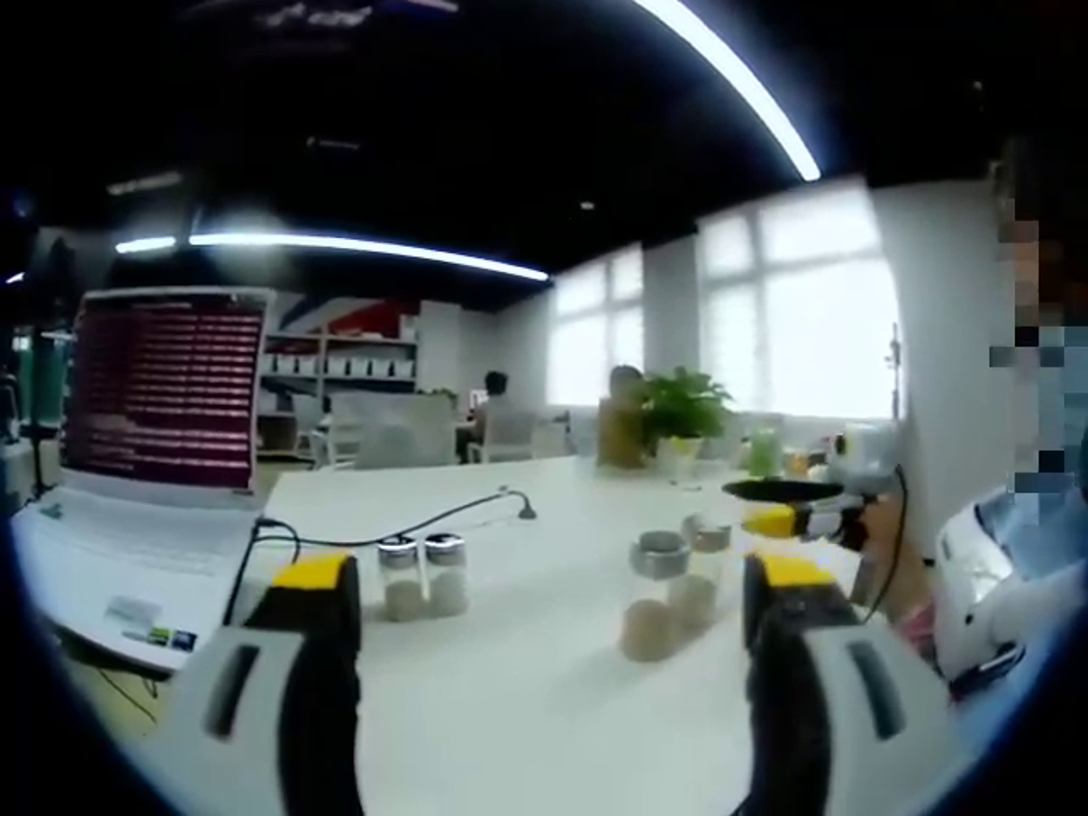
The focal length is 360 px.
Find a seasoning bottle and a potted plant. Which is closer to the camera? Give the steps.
Seasoning bottle: pixel (658, 553), depth ≈ 26.9 cm
Potted plant: pixel (685, 412), depth ≈ 110.1 cm
Depths: 26.9 < 110.1
Closer to the camera: seasoning bottle
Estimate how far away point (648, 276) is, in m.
3.253
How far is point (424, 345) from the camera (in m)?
4.986
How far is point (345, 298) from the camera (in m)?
4.442
